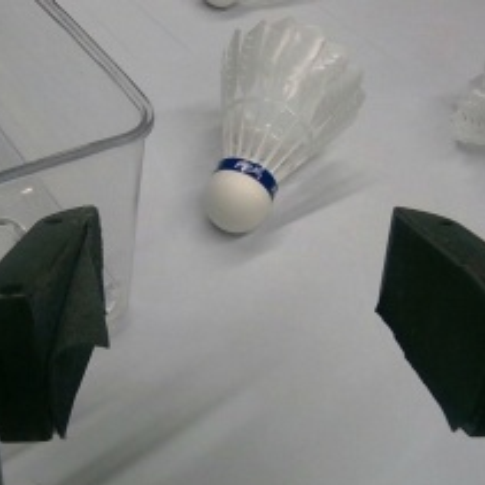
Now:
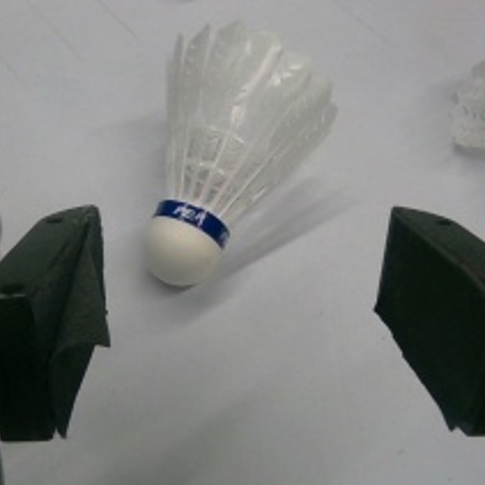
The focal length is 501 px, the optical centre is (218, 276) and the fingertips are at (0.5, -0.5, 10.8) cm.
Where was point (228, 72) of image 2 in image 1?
[280, 57]
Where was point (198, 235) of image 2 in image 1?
[256, 186]
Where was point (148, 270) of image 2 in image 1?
[207, 219]
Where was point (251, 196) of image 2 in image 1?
[294, 162]
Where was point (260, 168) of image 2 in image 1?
[304, 138]
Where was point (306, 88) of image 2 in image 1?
[343, 73]
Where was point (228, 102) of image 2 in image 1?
[281, 80]
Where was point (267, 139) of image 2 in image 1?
[311, 112]
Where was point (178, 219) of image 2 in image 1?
[238, 171]
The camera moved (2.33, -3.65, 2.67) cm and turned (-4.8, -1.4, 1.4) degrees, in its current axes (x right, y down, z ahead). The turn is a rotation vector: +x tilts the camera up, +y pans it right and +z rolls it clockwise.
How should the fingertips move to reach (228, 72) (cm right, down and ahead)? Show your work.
In image 1: (280, 57)
Lens distortion: small
Without the rotation = (280, 57) rotated by (4.8, 1.4, -1.4) degrees = (289, 2)
Shift in y = 2 - 72 = -70 px
Pixels from centre = 2 - 276 = -274 px
Depth = (focal length · move down - pixels from centre · move ahead) / shift = (501 · (-3.65) - (-274) · 2.67) / (-70) = (-1828.65 - (-731.58)) / (-70) = -1097.07 / (-70) = 15.7 cm
Right of the camera = (x - centre x) · depth / focal length = (228 - 218) · 15.7 / 501 = 0.3 cm
Down from the camera = (y - centre y) · depth / focal length = (72 - 276) · 15.7 / 501 = -6.4 cm
From the fingertips = (right, down, depth) - fingertips = (0.3, -6.4, 15.7) - (0.5, -0.5, 10.8) = (-0.2, -5.9, 4.9) cm
Between the fingers? no
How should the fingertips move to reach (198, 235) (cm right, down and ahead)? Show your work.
In image 1: (256, 186)
Lens distortion: small
Without the rotation = (256, 186) rotated by (4.8, 1.4, -1.4) degrees = (266, 141)
Shift in y = 141 - 235 = -94 px
Pixels from centre = 141 - 276 = -135 px
Depth = (focal length · move down - pixels from centre · move ahead) / shift = (501 · (-3.65) - (-135) · 2.67) / (-94) = (-1828.65 - (-360.45)) / (-94) = -1468.2 / (-94) = 15.6 cm
Right of the camera = (x - centre x) · depth / focal length = (198 - 218) · 15.6 / 501 = -0.6 cm
Down from the camera = (y - centre y) · depth / focal length = (235 - 276) · 15.6 / 501 = -1.3 cm
From the fingertips = (right, down, depth) - fingertips = (-0.6, -1.3, 15.6) - (0.5, -0.5, 10.8) = (-1.1, -0.8, 4.8) cm
Between the fingers? no
